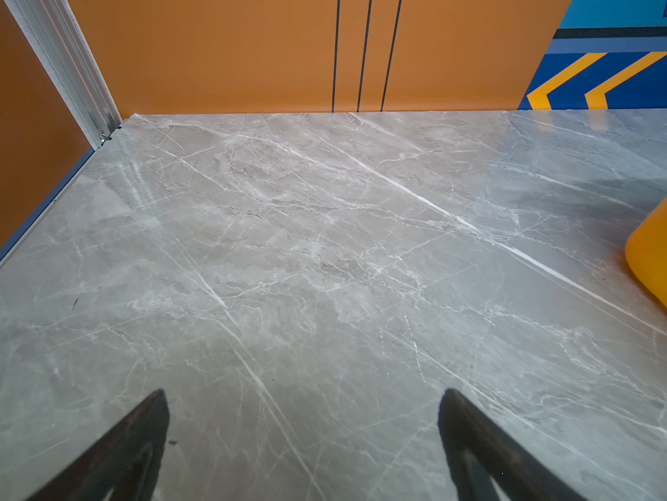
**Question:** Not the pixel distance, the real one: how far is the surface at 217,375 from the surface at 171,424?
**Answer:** 3.1 cm

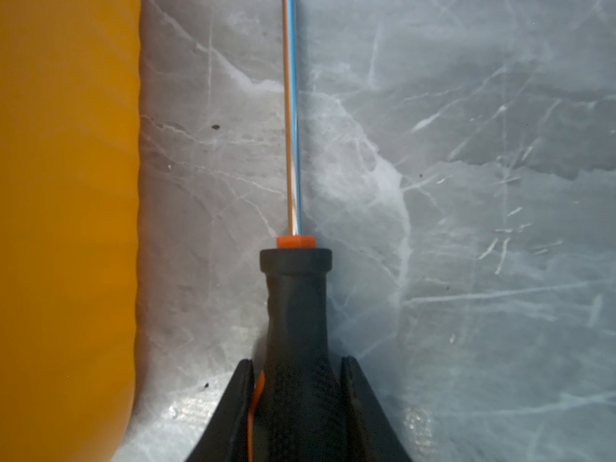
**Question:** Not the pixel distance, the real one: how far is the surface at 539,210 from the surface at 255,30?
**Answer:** 13.0 cm

